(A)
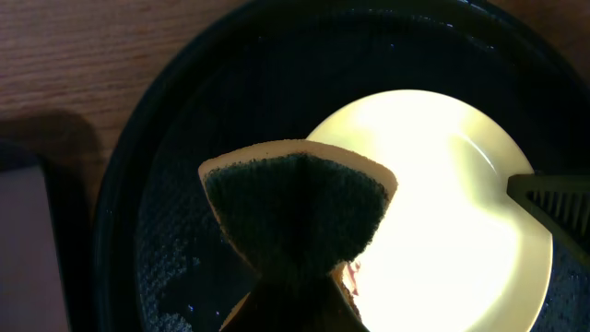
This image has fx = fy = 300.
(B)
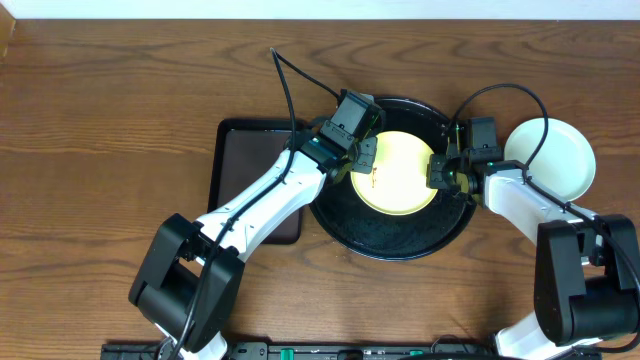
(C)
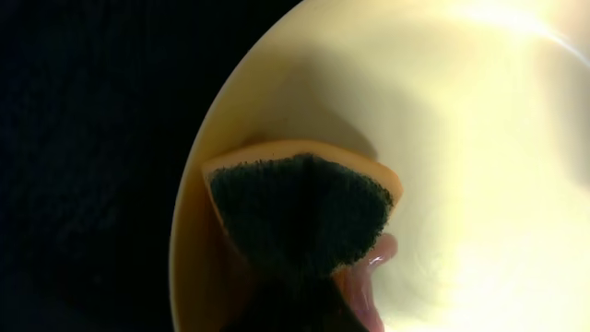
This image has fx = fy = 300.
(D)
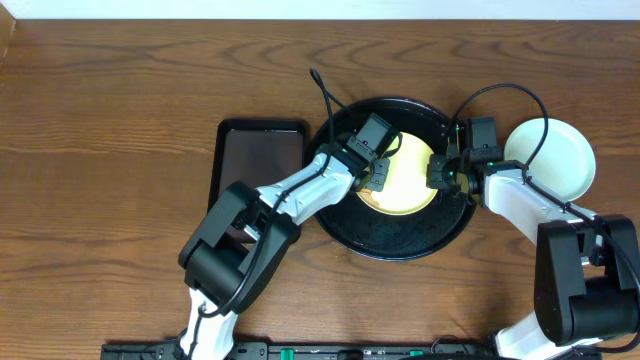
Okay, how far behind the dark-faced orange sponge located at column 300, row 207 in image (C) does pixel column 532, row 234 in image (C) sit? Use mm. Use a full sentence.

Pixel column 532, row 234 in image (C) sits deeper in the scene than the dark-faced orange sponge located at column 300, row 207 in image (C), by 22 millimetres.

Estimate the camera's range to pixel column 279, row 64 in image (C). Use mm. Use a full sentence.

Relative to the camera, pixel column 279, row 64 in image (C) sits at a depth of 96 millimetres.

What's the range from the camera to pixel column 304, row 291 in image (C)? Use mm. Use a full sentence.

The distance between the lens and pixel column 304, row 291 in image (C) is 74 millimetres.

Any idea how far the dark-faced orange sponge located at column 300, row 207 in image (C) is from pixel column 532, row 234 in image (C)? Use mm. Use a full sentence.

Taking depth into account, the dark-faced orange sponge located at column 300, row 207 in image (C) and pixel column 532, row 234 in image (C) are 88 millimetres apart.

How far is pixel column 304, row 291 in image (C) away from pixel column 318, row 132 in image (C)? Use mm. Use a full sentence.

Pixel column 304, row 291 in image (C) and pixel column 318, row 132 in image (C) sit about 50 millimetres from each other.

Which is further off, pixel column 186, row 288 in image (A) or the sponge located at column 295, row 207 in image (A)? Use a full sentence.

Between pixel column 186, row 288 in image (A) and the sponge located at column 295, row 207 in image (A), the object deeper in the scene is pixel column 186, row 288 in image (A).

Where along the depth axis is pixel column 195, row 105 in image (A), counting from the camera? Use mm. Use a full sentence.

Pixel column 195, row 105 in image (A) sits 194 millimetres from the camera.

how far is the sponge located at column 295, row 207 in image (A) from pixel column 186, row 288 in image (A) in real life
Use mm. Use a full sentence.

distance from pixel column 186, row 288 in image (A) to the sponge located at column 295, row 207 in image (A) is roughly 142 millimetres

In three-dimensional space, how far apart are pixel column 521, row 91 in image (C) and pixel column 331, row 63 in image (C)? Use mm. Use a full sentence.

The actual distance between pixel column 521, row 91 in image (C) and pixel column 331, row 63 in image (C) is close to 68 millimetres.

